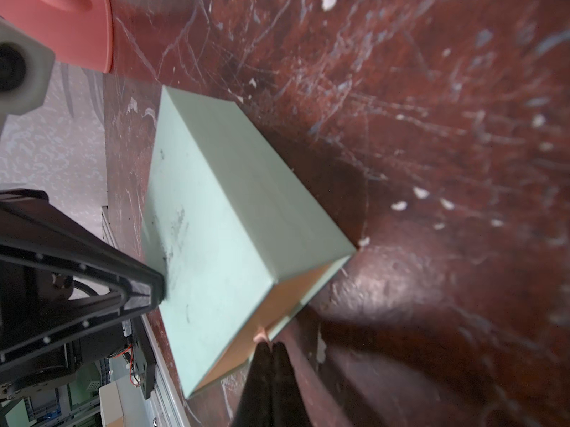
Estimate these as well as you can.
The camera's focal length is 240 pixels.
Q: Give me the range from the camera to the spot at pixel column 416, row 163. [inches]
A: Approximately 2.6 inches.
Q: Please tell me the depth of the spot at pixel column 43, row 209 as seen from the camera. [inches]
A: Approximately 4.4 inches.
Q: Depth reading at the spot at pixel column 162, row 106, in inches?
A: Approximately 3.8 inches.
